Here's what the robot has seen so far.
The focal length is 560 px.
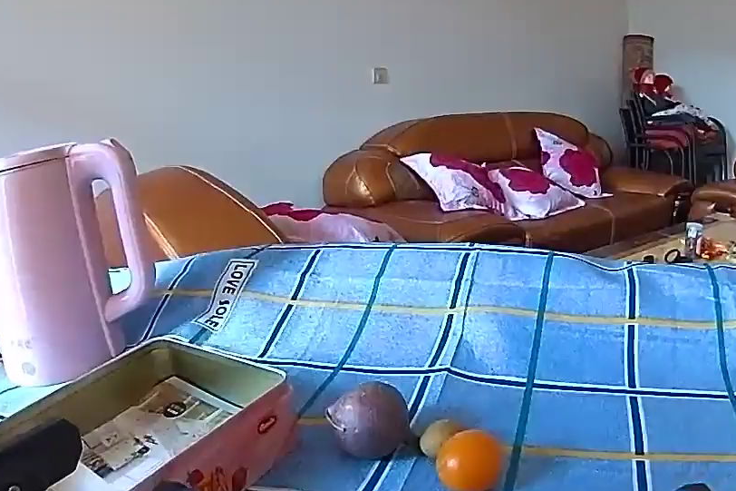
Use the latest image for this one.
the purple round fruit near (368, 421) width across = 4.7 cm
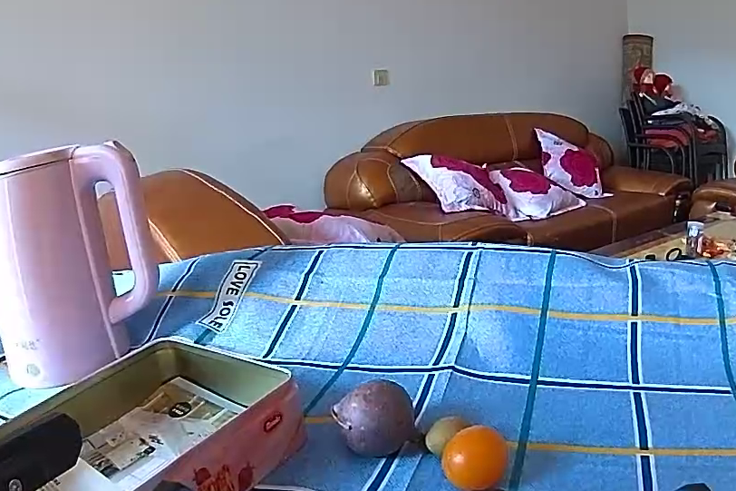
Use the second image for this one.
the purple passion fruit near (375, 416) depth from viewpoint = 32.0 cm
